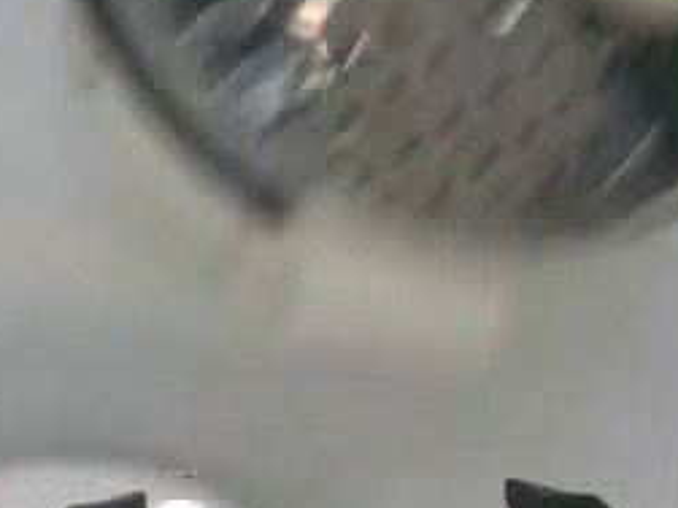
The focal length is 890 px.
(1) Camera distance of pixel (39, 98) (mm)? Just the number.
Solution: 453
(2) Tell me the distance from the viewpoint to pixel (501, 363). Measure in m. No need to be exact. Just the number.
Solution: 0.53
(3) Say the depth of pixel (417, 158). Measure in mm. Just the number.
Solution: 361
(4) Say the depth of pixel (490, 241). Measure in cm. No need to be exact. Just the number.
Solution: 30
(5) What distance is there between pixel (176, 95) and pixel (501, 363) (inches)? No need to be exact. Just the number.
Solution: 12
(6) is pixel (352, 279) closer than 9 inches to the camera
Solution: no
